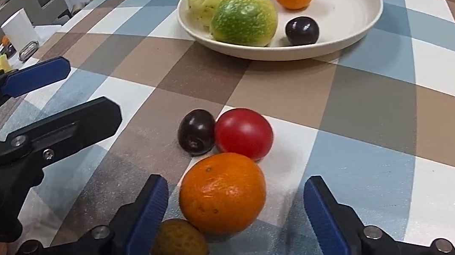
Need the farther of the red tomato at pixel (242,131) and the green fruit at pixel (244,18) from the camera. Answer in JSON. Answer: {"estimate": "green fruit"}
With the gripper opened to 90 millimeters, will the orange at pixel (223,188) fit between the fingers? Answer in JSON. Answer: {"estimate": true}
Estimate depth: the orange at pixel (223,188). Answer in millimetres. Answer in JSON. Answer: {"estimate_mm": 105}
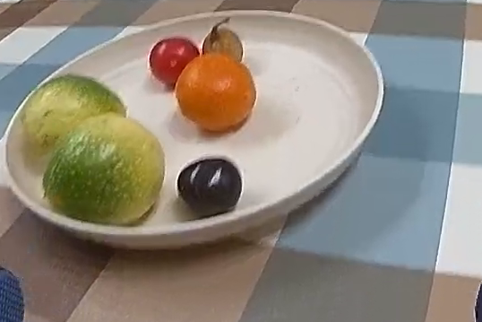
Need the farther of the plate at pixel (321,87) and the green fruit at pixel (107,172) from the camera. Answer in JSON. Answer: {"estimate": "plate"}
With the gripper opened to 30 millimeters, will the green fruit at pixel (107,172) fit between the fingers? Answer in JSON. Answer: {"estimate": false}
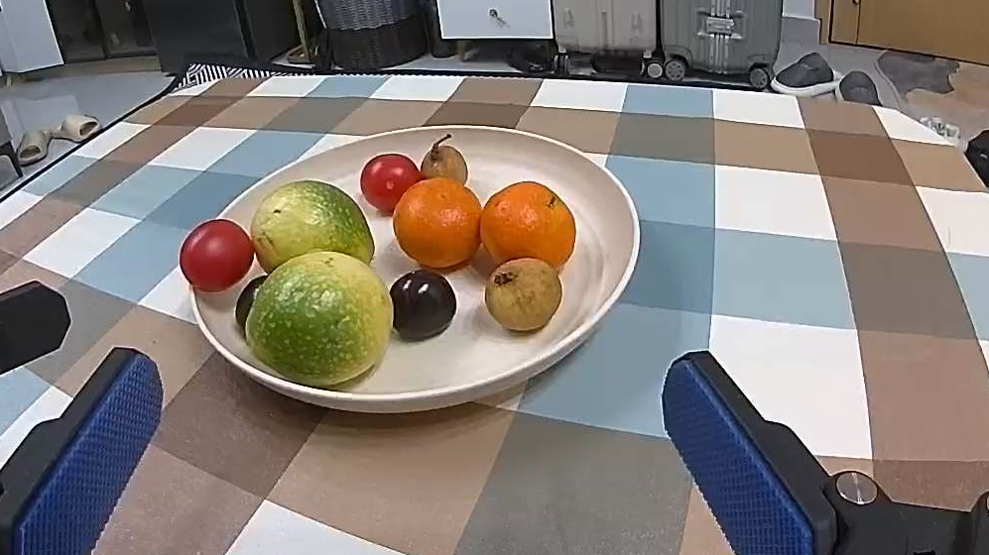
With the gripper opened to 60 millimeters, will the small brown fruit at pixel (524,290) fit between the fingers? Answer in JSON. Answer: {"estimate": true}
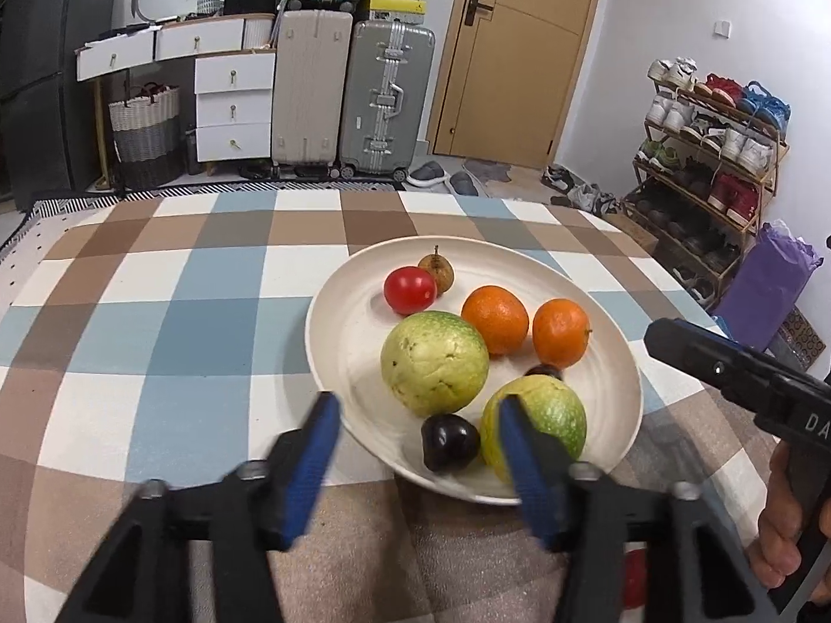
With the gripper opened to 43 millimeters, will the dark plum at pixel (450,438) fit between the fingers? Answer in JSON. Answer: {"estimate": true}
